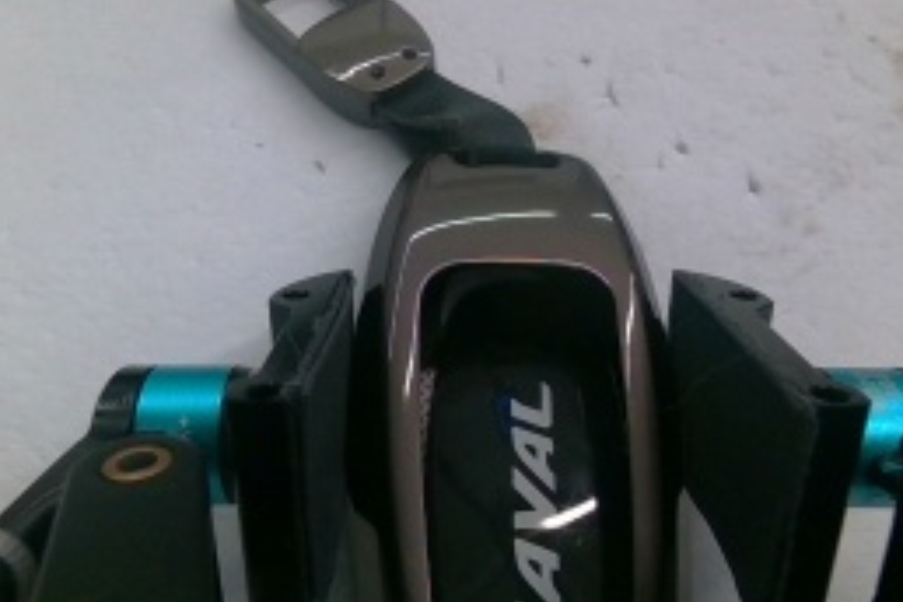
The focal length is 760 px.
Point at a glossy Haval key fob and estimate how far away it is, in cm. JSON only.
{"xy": [512, 488], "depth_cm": 8.5}
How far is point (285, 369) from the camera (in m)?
0.075
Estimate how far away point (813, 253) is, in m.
0.126
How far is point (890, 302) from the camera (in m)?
0.122
